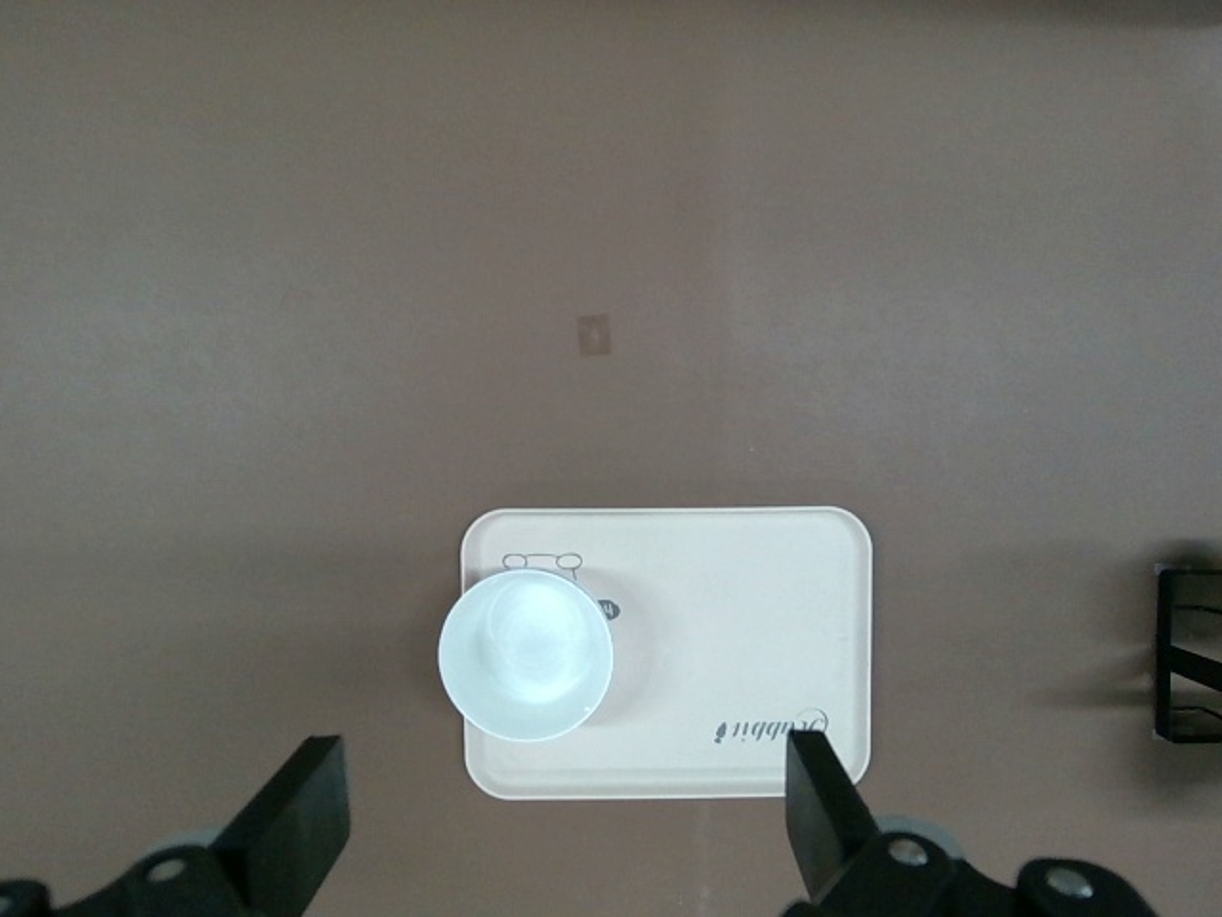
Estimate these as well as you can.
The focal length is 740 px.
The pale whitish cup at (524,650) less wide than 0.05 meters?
nope
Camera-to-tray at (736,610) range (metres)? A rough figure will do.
0.56 meters
